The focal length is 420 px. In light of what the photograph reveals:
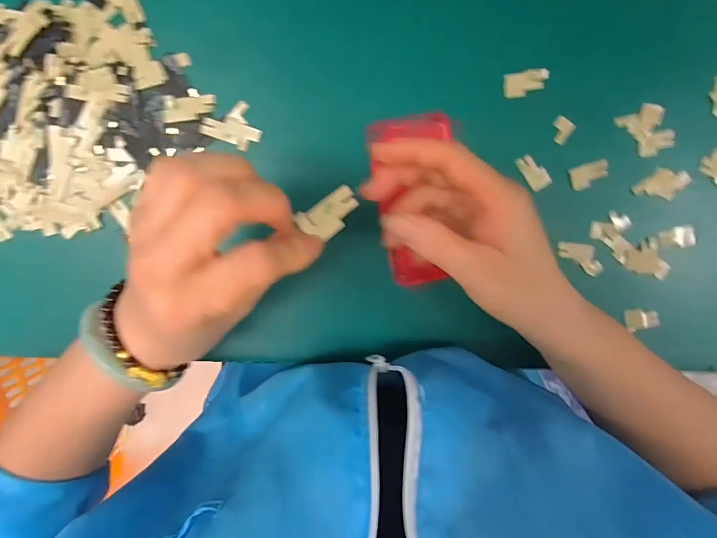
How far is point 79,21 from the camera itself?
0.290 meters

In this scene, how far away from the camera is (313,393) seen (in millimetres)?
270

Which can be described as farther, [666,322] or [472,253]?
[666,322]

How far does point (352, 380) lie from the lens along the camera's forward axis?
0.269 metres

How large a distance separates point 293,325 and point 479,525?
0.198 meters

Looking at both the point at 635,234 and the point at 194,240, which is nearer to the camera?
the point at 194,240

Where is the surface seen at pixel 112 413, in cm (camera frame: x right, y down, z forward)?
(-14.7, 8.6, 25.0)

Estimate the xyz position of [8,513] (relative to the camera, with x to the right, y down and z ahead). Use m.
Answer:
(-0.197, 0.137, 0.235)

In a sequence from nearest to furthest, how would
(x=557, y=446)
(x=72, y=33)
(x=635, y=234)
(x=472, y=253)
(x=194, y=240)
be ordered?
(x=194, y=240), (x=472, y=253), (x=557, y=446), (x=72, y=33), (x=635, y=234)

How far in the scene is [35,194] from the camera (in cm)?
30.4

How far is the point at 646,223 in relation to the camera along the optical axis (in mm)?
336

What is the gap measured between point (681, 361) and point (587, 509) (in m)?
0.223

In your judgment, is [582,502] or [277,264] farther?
[582,502]

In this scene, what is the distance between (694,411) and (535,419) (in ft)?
0.305

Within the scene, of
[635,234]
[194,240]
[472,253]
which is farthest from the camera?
[635,234]

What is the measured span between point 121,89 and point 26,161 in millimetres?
89

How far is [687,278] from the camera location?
13.61 inches

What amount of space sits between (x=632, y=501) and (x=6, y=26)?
481 millimetres

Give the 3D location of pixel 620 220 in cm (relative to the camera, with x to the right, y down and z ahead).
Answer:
(20.8, -3.9, 33.9)

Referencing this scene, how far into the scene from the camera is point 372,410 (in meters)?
0.232

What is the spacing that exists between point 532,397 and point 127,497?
25.9cm

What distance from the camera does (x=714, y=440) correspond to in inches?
10.04

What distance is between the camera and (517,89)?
318mm
